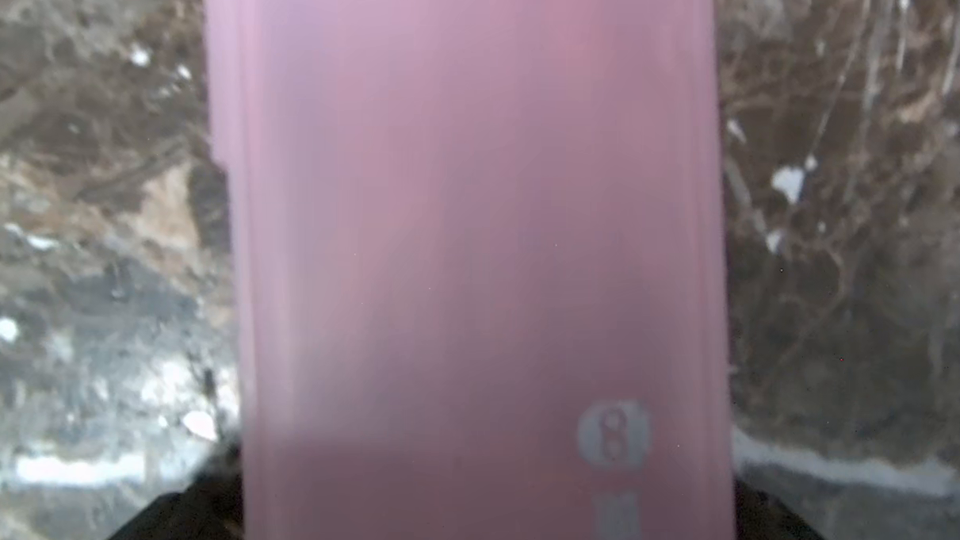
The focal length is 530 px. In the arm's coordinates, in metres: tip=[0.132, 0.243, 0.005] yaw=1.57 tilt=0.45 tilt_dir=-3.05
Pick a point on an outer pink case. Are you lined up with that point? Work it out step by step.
Outer pink case: pixel (461, 22)
Where the gripper would land: (460, 510)
Error right in the picture ≈ 0.000 m
Error up in the picture ≈ 0.081 m
Picture right, in the arm's axes = (cos(yaw), sin(yaw)) = (cos(1.57), sin(1.57)) = (0.001, 1.000)
Picture up, in the arm's axes = (-sin(yaw), cos(yaw)) = (-1.000, 0.001)
Move = error right × picture right + error up × picture up = 0.000 × (0.001, 1.000) + 0.081 × (-1.000, 0.001) = (-0.081, 0.000) m
New position = tip + move = (0.132, 0.243) + (-0.081, 0.000) = (0.051, 0.243) m
Distance to move = √((-0.081)² + 0.000²) = 0.081 m
Lined up (within 0.02 m)? 0.081 ≥ 0.02, so no
